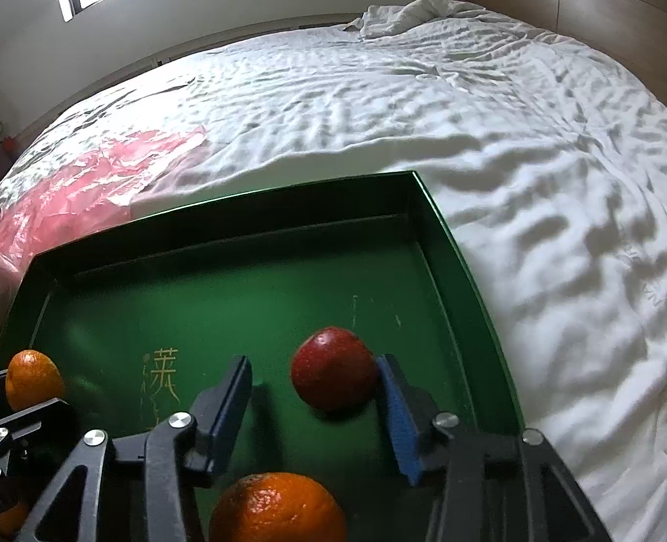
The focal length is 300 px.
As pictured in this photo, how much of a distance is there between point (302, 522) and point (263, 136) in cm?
29.2

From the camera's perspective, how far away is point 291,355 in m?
0.13

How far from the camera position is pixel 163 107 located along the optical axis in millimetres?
415

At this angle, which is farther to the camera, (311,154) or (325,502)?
(311,154)

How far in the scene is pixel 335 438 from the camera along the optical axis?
110 mm

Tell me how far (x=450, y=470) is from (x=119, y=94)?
3.764 feet

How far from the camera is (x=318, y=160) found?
0.22 meters

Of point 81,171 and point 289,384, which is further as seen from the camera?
point 81,171

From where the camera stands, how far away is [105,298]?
0.16 m

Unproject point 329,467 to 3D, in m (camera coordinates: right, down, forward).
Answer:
(0.000, 0.077, 0.102)

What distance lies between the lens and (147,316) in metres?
0.15

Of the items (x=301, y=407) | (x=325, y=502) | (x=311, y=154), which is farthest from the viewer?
(x=311, y=154)

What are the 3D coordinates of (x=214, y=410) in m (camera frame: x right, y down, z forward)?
(-0.035, 0.042, 0.079)

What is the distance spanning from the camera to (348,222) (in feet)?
0.60

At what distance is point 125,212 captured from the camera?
18.4 centimetres

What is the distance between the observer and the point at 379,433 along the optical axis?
110mm

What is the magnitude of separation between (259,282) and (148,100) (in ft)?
2.05

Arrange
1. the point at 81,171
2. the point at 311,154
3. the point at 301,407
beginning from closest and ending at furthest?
the point at 301,407 < the point at 311,154 < the point at 81,171

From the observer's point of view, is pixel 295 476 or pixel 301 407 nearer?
pixel 295 476

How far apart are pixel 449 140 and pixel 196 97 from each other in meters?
0.42

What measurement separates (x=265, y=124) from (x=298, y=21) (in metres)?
1.59

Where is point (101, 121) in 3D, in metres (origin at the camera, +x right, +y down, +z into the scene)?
(-0.507, -0.342, 0.466)

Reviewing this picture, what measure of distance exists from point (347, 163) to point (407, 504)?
0.691 ft
